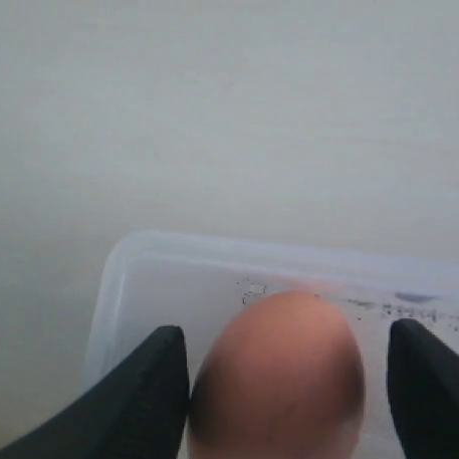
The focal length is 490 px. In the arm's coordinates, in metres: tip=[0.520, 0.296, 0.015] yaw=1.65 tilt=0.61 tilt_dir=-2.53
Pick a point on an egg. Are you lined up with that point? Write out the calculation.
Egg: pixel (277, 386)
Going straight down, the gripper lands at: (287, 361)
Error right in the picture: about 0.003 m
Error up in the picture: about -0.002 m
Picture right, in the arm's axes = (cos(yaw), sin(yaw)) = (cos(1.65), sin(1.65)) = (-0.079, 0.997)
Picture up, in the arm's axes = (-sin(yaw), cos(yaw)) = (-0.997, -0.079)
Move = error right * picture right + error up * picture up = 0.003 * (-0.079, 0.997) + (-0.002) * (-0.997, -0.079) = (0.002, 0.003) m
Goal = tip + move = (0.520, 0.296) + (0.002, 0.003) = (0.522, 0.299) m
Length of the move = sqrt(0.002^2 + 0.003^2) = 0.004 m
Lined up (within 0.02 m)? 0.004 < 0.02, so yes
